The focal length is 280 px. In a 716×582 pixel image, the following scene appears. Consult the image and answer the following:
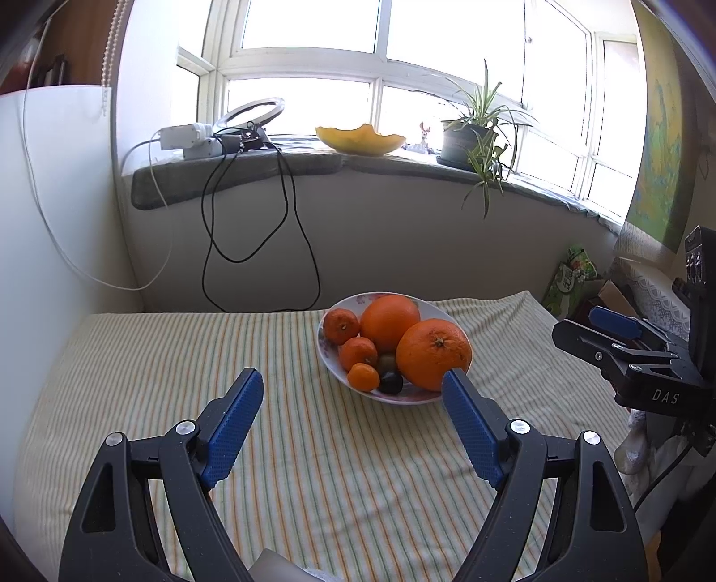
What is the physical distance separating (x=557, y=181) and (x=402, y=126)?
121.3 centimetres

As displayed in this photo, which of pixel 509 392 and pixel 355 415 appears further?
pixel 509 392

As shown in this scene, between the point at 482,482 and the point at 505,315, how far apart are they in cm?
28.8

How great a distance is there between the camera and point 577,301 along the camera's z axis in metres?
0.66

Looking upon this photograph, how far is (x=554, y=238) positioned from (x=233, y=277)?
867mm

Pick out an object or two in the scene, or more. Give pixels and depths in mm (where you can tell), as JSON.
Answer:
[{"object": "potted plant", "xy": [475, 139]}, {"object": "yellow dish", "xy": [360, 140], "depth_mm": 437}, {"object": "white floral bowl", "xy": [330, 358], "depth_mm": 275}, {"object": "striped cloth", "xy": [179, 358], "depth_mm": 277}]

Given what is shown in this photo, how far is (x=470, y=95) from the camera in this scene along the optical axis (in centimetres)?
52.4

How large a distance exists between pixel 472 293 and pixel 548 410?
1.562ft

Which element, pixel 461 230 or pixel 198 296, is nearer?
pixel 198 296

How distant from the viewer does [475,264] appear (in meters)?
0.65

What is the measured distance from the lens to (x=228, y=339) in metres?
0.32

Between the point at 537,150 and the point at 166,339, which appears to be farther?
the point at 537,150

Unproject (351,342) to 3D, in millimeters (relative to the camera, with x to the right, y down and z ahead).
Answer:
(-2, 44, 268)

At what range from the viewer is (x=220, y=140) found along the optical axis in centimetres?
42.0

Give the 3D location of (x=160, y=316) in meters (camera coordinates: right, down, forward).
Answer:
(-0.281, 0.028, 0.331)

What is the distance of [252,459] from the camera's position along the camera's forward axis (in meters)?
0.20

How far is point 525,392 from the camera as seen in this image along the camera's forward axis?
10.99 inches

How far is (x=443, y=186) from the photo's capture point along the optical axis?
51.3cm
